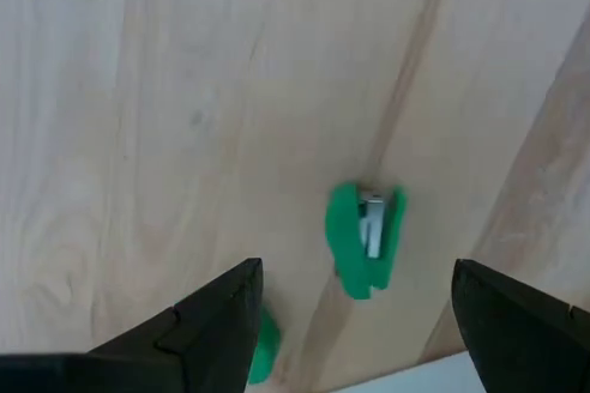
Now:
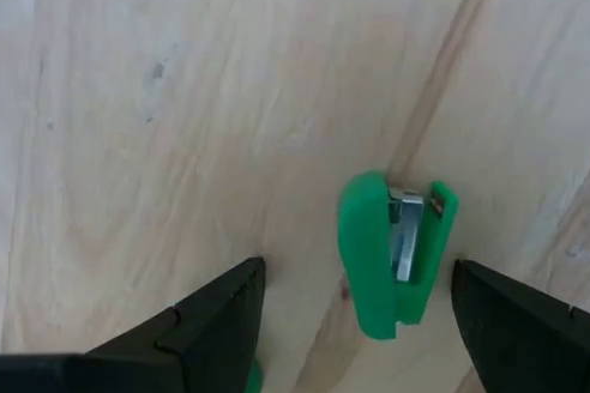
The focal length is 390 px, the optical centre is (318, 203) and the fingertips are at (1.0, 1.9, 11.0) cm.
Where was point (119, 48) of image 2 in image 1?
[171, 104]
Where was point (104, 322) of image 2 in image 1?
[161, 298]
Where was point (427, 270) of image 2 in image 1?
[389, 247]
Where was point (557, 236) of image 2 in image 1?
[490, 223]
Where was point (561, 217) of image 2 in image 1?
[491, 208]
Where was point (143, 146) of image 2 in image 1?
[188, 170]
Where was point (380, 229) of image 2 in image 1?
[353, 223]
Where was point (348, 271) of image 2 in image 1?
[334, 254]
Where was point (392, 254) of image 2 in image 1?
[364, 239]
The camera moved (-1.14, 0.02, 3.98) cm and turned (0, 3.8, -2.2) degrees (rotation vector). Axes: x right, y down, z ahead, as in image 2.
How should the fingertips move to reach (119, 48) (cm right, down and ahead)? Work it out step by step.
In image 1: (171, 104)
Lens distortion: small
Without the rotation = (171, 104) rotated by (0, -3.8, 2.2) degrees = (145, 95)
Shift in y = 95 - 48 = 47 px
Pixels from centre = 95 - 203 = -108 px
Depth = (focal length * move down - pixels from centre * move ahead) / shift = (390 * 0.02 - (-108) * 3.98) / 47 = (7.8 - (-429.84)) / 47 = 437.64 / 47 = 9.3 cm
Right of the camera = (x - centre x) * depth / focal length = (119 - 318) * 9.3 / 390 = -4.7 cm
Down from the camera = (y - centre y) * depth / focal length = (48 - 203) * 9.3 / 390 = -3.7 cm
Offset = (right, down, depth) - fingertips = (-4.7, -3.7, 9.3) - (1.0, 1.9, 11.0) = (-5.7, -5.6, -1.7) cm
Between the fingers? no
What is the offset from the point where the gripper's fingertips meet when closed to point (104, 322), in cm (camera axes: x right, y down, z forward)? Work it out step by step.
In image 1: (161, 298)
Lens distortion: small
Without the rotation = (161, 298) rotated by (0, -3.8, 2.2) degrees = (126, 294)
Shift in y = 294 - 322 = -28 px
Pixels from centre = 294 - 203 = 91 px
Depth = (focal length * move down - pixels from centre * move ahead) / shift = (390 * 0.02 - 91 * 3.98) / (-28) = (7.8 - 362.18) / (-28) = -354.38 / (-28) = 12.7 cm
Right of the camera = (x - centre x) * depth / focal length = (104 - 318) * 12.7 / 390 = -7.0 cm
Down from the camera = (y - centre y) * depth / focal length = (322 - 203) * 12.7 / 390 = 3.9 cm
Offset = (right, down, depth) - fingertips = (-7.0, 3.9, 12.7) - (1.0, 1.9, 11.0) = (-8.0, 2.0, 1.7) cm
Between the fingers? no
